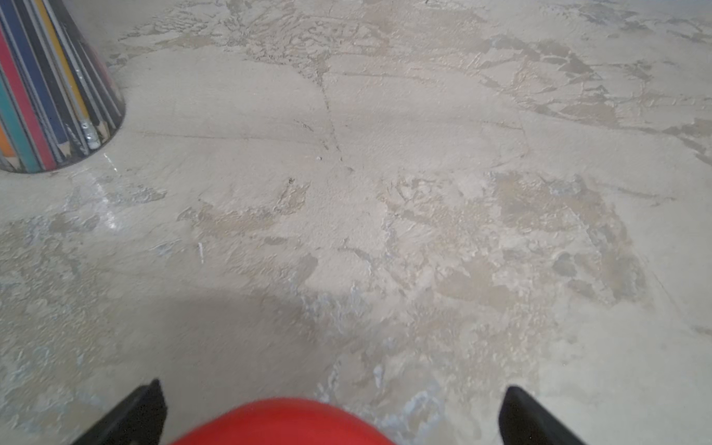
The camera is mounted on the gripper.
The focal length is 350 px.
Q: Which one is more distant from the lens: the surface at x=211, y=54 or the surface at x=676, y=388? Return JSON.
A: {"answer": "surface at x=211, y=54"}
Q: Verify: the surface at x=397, y=329 has smaller depth from the camera than the surface at x=406, y=45. Return JSON.
A: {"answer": true}
Q: Measure how far the surface at x=475, y=423 and the surface at x=211, y=54 are from each other. (in cm) Return JSON.
A: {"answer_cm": 28.5}
Q: Tell me the distance between the camera and the surface at x=230, y=358. (in cm) Return JSON.
A: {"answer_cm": 15.7}
